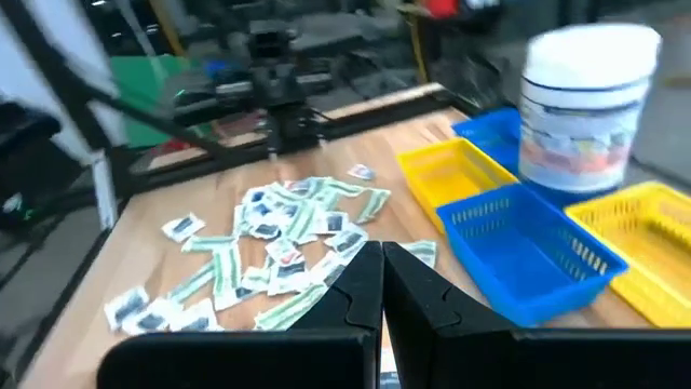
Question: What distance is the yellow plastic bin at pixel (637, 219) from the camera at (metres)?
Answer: approximately 0.387 m

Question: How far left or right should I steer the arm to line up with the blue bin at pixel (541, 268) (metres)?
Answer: 0.194 m right

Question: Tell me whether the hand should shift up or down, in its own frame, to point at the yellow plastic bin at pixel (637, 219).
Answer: down

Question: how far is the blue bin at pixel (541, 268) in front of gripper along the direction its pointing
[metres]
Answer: approximately 0.228 m

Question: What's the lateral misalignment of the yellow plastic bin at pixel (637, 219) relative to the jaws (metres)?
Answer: 0.308 m right

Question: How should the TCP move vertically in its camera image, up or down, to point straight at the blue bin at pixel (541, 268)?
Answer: down

